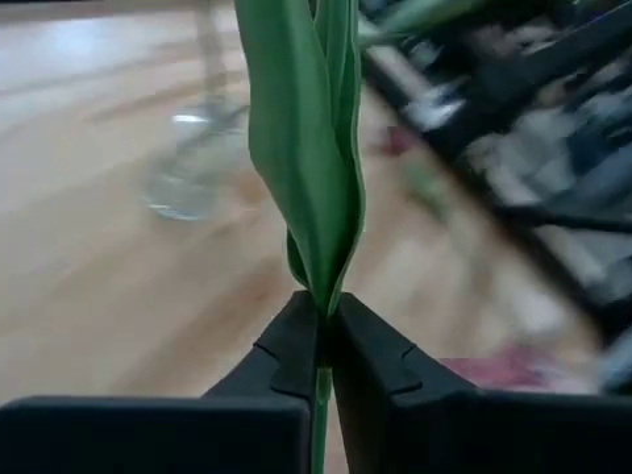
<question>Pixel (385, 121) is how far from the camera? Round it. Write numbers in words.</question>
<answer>sixty-five centimetres</answer>
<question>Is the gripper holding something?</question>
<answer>Yes, it is.</answer>
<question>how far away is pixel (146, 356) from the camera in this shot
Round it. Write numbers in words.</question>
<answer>twenty-eight centimetres</answer>
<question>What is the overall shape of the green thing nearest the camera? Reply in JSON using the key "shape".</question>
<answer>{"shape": "long and narrow"}</answer>
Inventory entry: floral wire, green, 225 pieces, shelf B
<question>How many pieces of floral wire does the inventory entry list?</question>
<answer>225 pieces</answer>
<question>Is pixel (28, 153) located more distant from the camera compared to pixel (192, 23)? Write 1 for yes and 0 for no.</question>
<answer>0</answer>
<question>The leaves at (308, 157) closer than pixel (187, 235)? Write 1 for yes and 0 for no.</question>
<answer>1</answer>
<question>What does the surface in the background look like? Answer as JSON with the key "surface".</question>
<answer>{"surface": "light brown, wood-like"}</answer>
